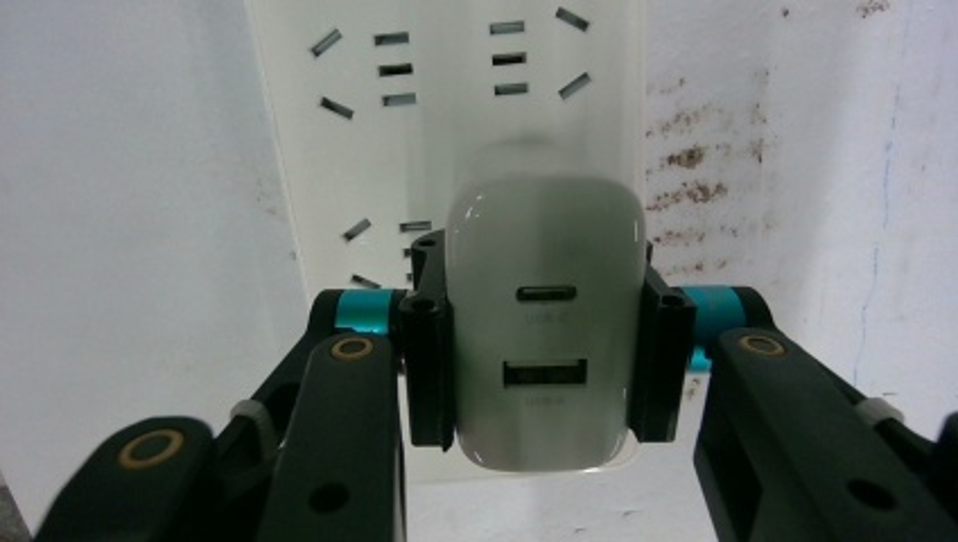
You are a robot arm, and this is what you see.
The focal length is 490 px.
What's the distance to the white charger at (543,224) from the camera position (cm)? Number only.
8.1
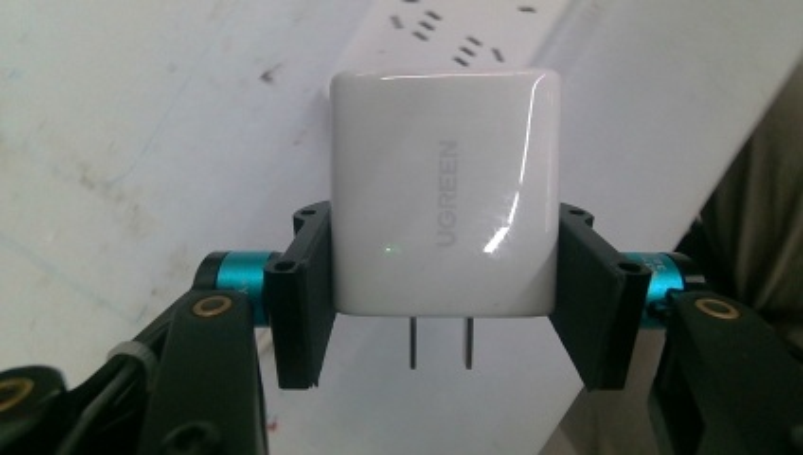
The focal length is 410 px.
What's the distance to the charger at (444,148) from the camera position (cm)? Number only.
8.9
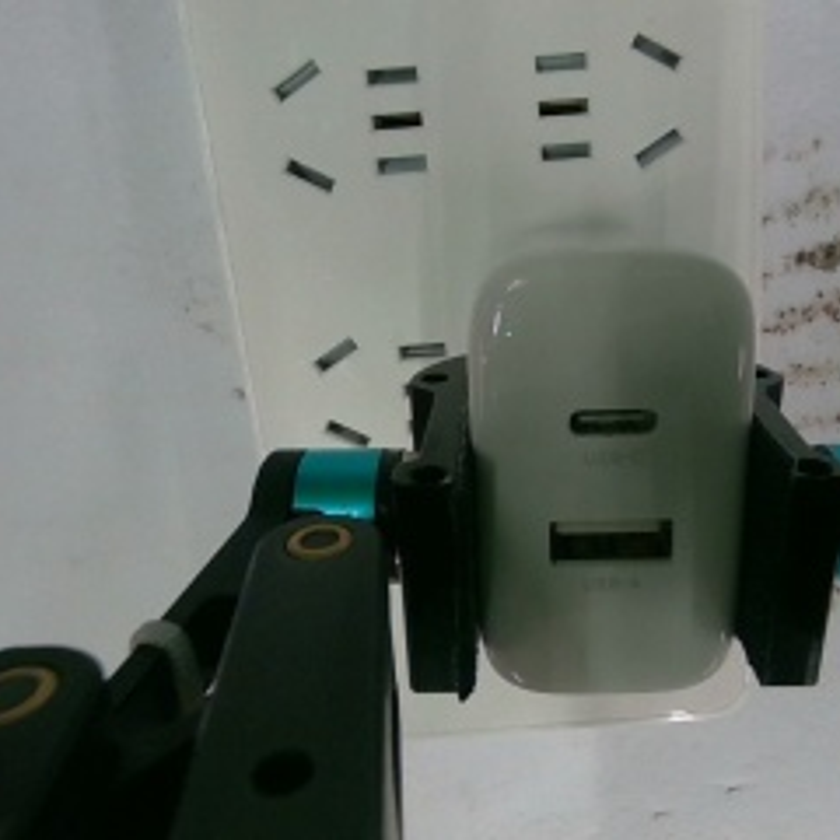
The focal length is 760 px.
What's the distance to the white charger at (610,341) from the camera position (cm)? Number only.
8.4
